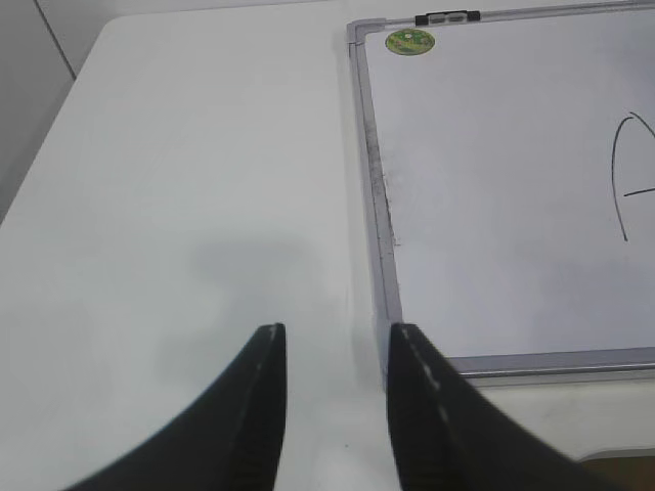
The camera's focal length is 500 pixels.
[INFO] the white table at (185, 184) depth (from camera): 471 mm
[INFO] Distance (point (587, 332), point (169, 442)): 337 mm
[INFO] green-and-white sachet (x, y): Green-and-white sachet not found
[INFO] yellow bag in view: No
